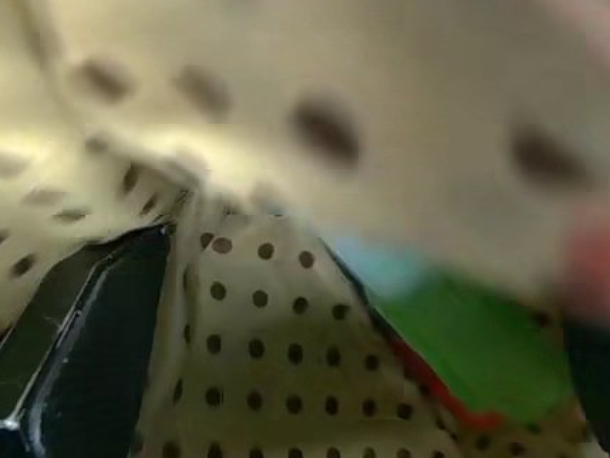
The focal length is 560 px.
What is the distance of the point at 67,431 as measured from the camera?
0.063m

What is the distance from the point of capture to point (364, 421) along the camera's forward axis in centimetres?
12.3

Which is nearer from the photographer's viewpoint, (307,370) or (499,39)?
(499,39)

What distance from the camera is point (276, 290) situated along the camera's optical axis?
0.118 metres

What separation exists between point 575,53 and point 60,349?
5.9cm

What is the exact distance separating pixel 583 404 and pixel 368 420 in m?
0.049

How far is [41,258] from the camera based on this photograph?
7.6 cm

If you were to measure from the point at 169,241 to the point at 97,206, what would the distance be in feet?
0.048

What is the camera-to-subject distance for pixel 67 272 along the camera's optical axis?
74mm

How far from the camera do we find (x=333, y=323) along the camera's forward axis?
12.2 centimetres

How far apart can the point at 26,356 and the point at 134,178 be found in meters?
0.032

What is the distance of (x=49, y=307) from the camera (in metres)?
0.069

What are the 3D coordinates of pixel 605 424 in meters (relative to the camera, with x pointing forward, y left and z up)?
(0.081, -0.043, -0.028)

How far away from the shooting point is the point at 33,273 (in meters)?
0.075

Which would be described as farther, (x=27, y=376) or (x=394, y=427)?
(x=394, y=427)

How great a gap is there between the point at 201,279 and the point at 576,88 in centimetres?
8.0

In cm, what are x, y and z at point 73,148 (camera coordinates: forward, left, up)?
(8.5, 3.5, 1.2)

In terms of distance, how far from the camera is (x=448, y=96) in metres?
0.049

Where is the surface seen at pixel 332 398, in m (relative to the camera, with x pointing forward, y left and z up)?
(0.120, -0.006, -0.036)

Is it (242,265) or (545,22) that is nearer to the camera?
(545,22)

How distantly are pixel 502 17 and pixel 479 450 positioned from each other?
10.9cm
